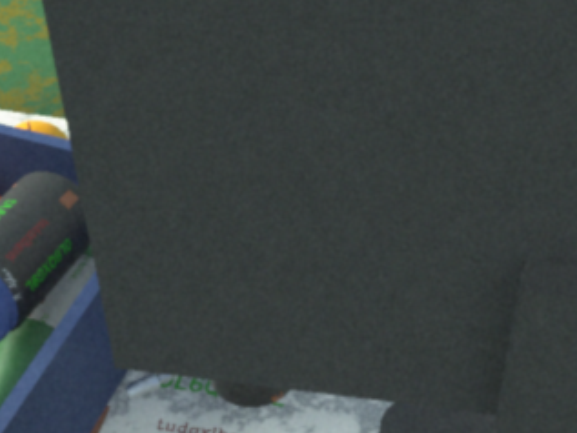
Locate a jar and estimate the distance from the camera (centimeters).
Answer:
(8, 261), 83.6 centimeters

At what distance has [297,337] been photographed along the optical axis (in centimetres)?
73.2

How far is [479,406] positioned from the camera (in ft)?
2.461

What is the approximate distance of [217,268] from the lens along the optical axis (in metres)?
0.698

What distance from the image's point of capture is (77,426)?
874 millimetres

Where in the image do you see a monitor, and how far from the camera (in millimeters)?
(576, 168), 588 millimeters

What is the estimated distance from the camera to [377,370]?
742mm

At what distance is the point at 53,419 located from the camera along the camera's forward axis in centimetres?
83.1

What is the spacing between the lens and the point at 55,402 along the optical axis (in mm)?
827
